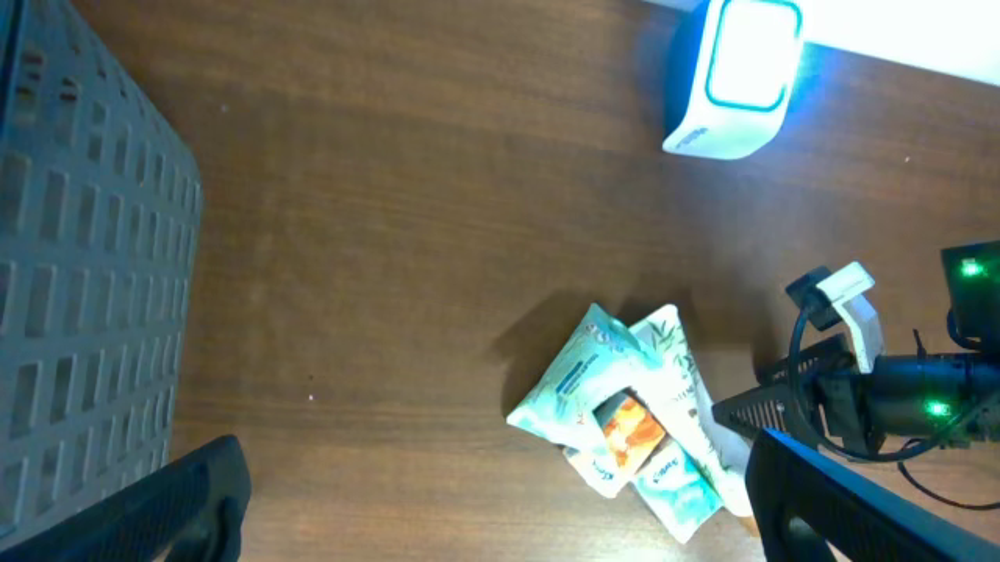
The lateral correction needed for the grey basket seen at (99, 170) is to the left.
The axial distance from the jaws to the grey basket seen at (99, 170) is 15.0cm.
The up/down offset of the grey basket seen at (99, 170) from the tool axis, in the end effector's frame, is 1.9cm up.
